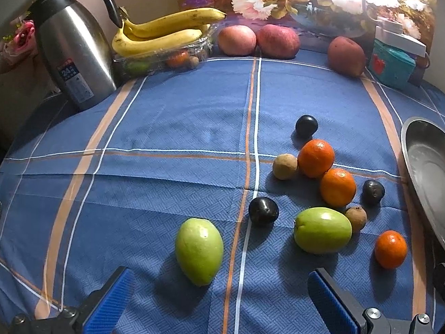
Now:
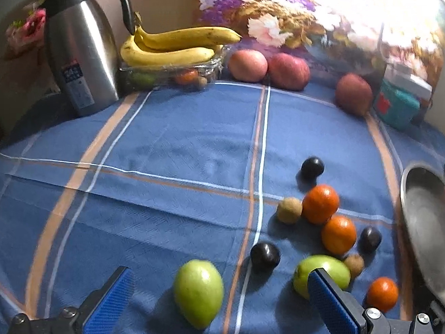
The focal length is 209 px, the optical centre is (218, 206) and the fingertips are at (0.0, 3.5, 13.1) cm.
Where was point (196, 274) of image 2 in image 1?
[194, 231]
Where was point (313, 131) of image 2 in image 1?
[307, 93]
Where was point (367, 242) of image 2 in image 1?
[369, 196]
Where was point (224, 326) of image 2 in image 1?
[227, 284]
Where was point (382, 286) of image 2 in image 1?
[389, 239]
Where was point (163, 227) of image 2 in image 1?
[165, 195]
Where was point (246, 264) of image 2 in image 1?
[246, 221]
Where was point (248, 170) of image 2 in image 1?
[243, 135]
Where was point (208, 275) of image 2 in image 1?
[206, 232]
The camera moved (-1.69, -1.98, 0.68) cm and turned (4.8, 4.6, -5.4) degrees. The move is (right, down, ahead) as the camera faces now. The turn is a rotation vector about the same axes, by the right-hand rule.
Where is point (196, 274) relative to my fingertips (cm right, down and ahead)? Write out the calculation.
In image 1: (194, 231)
Lens distortion: too large to triangulate
Estimated depth ≈ 14.1 cm
Right of the camera ≈ -1.6 cm
Down from the camera ≈ 4.8 cm
Offset = (right, down, depth) - fingertips = (-1.6, 4.8, 14.1) - (0.0, 3.5, 13.1) = (-1.6, 1.3, 1.0) cm
Between the fingers? maybe
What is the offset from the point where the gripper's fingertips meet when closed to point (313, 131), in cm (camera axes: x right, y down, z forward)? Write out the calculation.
In image 1: (307, 93)
Lens distortion: too large to triangulate
Estimated depth ≈ 25.9 cm
Right of the camera ≈ 13.3 cm
Down from the camera ≈ -10.6 cm
Offset = (right, down, depth) - fingertips = (13.3, -10.6, 25.9) - (0.0, 3.5, 13.1) = (13.3, -14.1, 12.8) cm
Between the fingers? no
